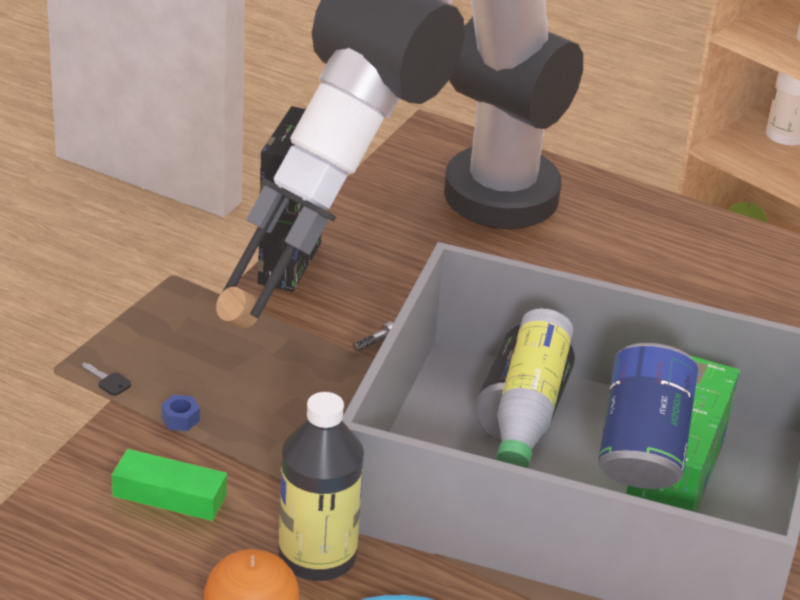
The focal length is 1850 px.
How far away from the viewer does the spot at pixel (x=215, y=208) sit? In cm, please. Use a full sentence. Relative to the camera, the spot at pixel (x=215, y=208) sits at a depth of 357 centimeters.
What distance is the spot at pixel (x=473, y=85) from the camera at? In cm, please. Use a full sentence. Measured from the camera, the spot at pixel (x=473, y=85) is 200 centimeters away.
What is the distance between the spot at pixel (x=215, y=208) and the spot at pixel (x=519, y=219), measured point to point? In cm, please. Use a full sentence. Measured in 3D, the distance from the spot at pixel (x=215, y=208) to the spot at pixel (x=519, y=219) is 159 centimeters.
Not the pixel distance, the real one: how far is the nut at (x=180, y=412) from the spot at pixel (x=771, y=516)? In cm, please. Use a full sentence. Measured in 3D, the distance from the nut at (x=180, y=412) to the spot at pixel (x=771, y=516) is 57 centimeters.
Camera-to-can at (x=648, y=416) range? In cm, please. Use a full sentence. The z-distance from the camera to the can at (x=648, y=416) is 158 centimeters.
